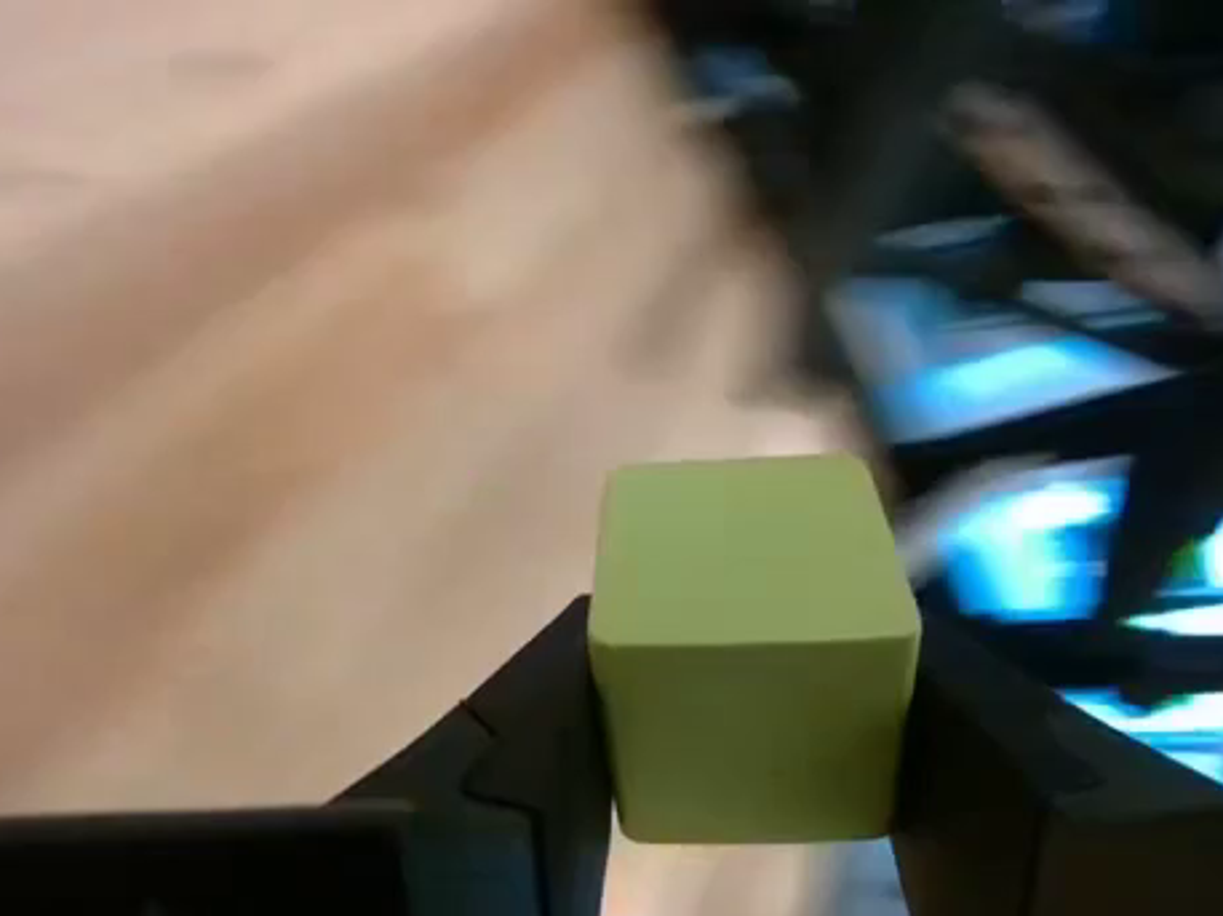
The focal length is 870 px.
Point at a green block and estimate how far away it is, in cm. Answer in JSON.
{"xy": [754, 610], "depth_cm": 8.1}
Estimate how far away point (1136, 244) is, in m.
0.18
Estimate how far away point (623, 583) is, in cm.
8.4
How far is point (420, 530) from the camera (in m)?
0.27
